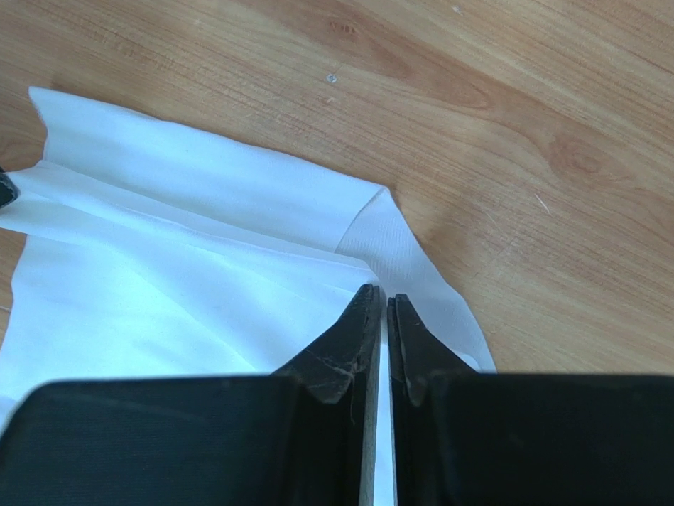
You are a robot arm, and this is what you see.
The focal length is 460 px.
- Which way is the white cloth @ (208, 244), left or right of the gripper jaws?
- left
- What advance is still needed to bring the fingertips level with the white cloth @ (208, 244)? No need to be exact.
- 2 cm
